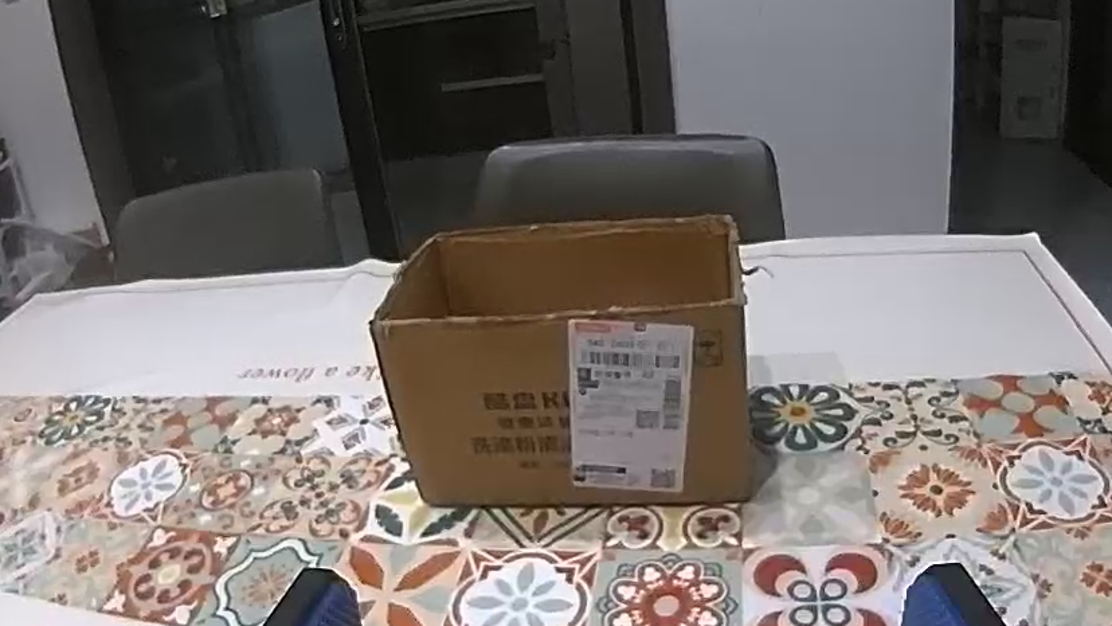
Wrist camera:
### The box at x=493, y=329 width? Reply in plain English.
22.9cm wide.

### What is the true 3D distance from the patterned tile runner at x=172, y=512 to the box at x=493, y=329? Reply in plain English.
approx 33.7cm

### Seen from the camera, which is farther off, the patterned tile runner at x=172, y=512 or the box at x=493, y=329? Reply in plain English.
I'd go with the patterned tile runner.

